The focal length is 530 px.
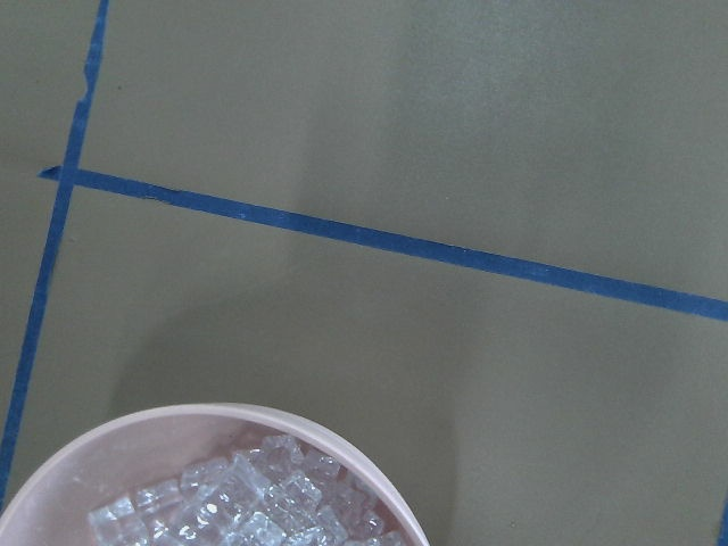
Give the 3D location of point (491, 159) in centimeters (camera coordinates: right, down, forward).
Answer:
(7.0, -6.1, 28.9)

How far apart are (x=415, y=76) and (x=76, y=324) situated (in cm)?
24.7

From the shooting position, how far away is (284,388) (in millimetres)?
299

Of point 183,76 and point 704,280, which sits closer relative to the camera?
point 704,280

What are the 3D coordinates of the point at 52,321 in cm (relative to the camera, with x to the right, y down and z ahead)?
(-18.9, 3.0, 31.8)

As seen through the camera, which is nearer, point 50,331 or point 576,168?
point 576,168

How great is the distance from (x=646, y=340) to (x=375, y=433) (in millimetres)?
153

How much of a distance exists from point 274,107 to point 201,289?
114 mm

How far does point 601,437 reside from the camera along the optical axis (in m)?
0.28

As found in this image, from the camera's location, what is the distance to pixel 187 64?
1.024ft

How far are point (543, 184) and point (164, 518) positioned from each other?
266 millimetres

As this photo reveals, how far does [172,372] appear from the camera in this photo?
30.7 cm

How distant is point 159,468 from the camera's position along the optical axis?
27.8 cm

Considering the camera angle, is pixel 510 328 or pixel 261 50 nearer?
pixel 510 328

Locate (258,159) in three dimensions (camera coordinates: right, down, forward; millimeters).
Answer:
(-62, -65, 305)

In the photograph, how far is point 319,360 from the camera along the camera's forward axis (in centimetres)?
29.7

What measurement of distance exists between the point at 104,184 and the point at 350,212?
0.15m

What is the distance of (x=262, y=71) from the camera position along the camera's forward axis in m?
0.31

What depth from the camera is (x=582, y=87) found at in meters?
0.28

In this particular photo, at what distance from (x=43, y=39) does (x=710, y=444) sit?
0.45 metres

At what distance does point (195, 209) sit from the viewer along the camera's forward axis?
0.31 meters
